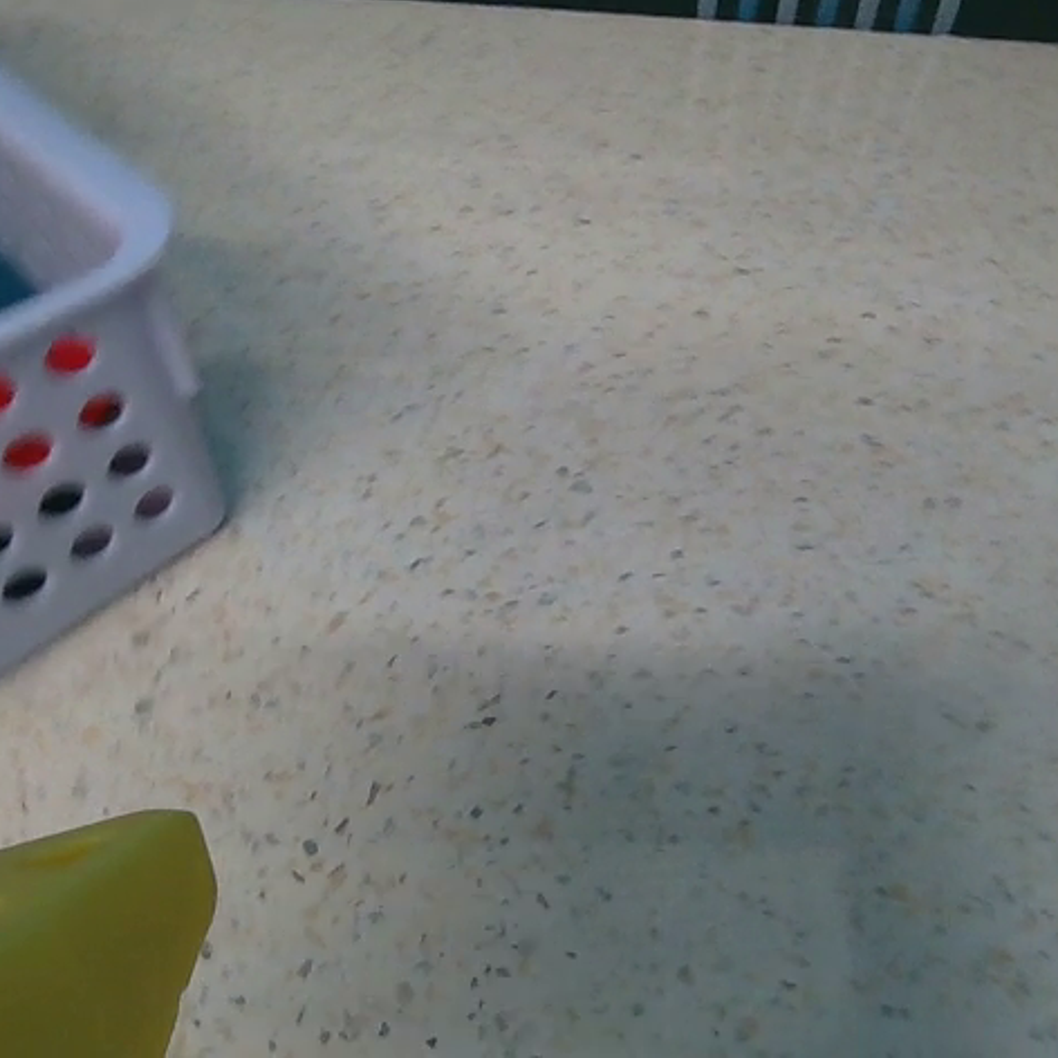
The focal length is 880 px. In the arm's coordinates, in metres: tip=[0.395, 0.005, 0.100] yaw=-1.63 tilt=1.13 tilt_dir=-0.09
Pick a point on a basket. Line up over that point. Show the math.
Basket: at (59, 465)
Going straight down, the gripper lands at: (604, 1009)
Error right in the picture: about -0.109 m
Error up in the picture: about 0.083 m
Picture right, in the arm's axes = (cos(yaw), sin(yaw)) = (cos(-1.63), sin(-1.63)) = (-0.059, -0.998)
Picture up, in the arm's axes = (-sin(yaw), cos(yaw)) = (0.998, -0.059)
Move = error right * picture right + error up * picture up = -0.109 * (-0.059, -0.998) + 0.083 * (0.998, -0.059) = (0.089, 0.104) m
Target = tip + move = (0.395, 0.005) + (0.089, 0.104) = (0.484, 0.109) m
Length of the move = sqrt(0.089^2 + 0.104^2) = 0.137 m
Lined up to begin with (within 0.02 m)? 0.137 >= 0.02, so no
